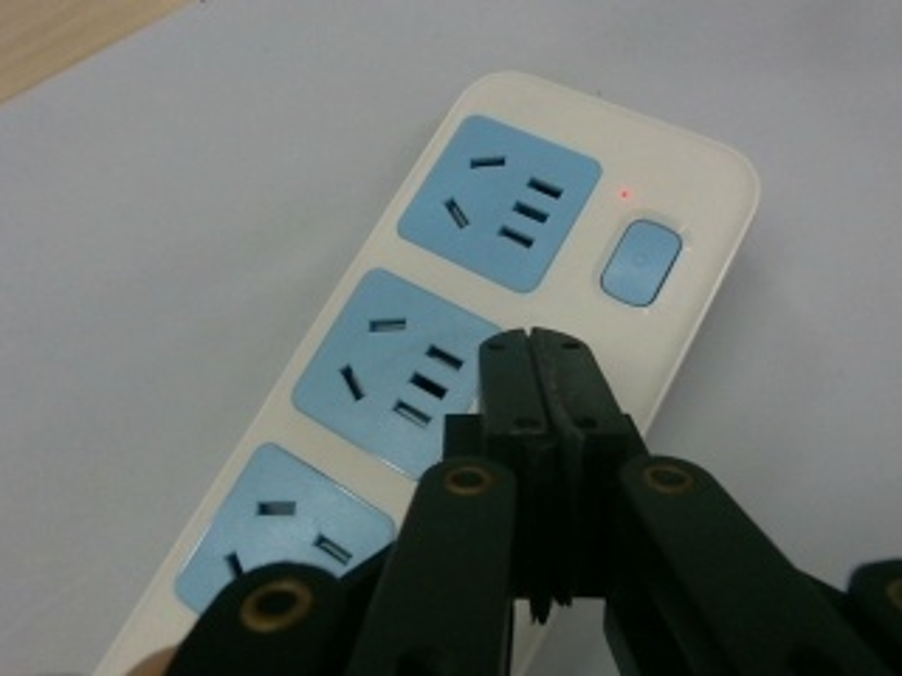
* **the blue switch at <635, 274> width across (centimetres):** 1.1
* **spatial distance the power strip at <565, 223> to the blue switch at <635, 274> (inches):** 0.7
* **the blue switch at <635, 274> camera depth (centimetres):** 12.1
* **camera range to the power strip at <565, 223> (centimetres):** 12.6
